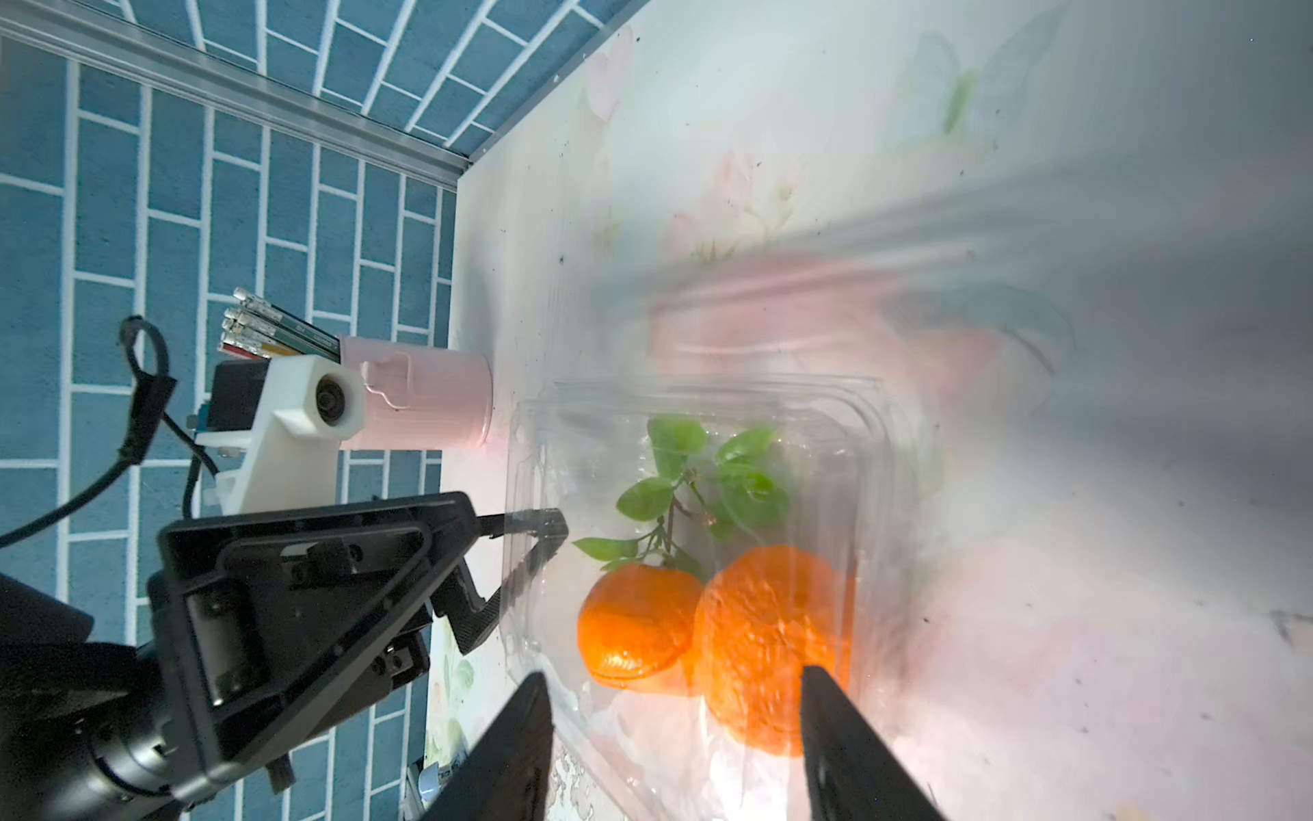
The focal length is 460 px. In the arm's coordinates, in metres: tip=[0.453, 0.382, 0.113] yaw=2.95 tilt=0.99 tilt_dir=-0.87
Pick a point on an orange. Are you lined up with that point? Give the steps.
Orange: at (768, 628)
Spot straight below the gripper: (883, 604)
Gap right in the picture ≈ -0.008 m
Gap up in the picture ≈ 0.000 m
Picture right, in the arm's axes = (cos(yaw), sin(yaw)) = (cos(2.95), sin(2.95)) = (-0.982, 0.190)
Picture up, in the arm's axes = (-sin(yaw), cos(yaw)) = (-0.190, -0.982)
Move = gap right × picture right + gap up × picture up = -0.008 × (-0.982, 0.190) + 0.000 × (-0.190, -0.982) = (0.008, -0.002) m
Goal = tip + move = (0.453, 0.382) + (0.008, -0.002) = (0.461, 0.380) m
Length of the move = √(0.008² + (-0.002)²) = 0.008 m
Lined up (within 0.02 m)? 0.008 < 0.02, so yes
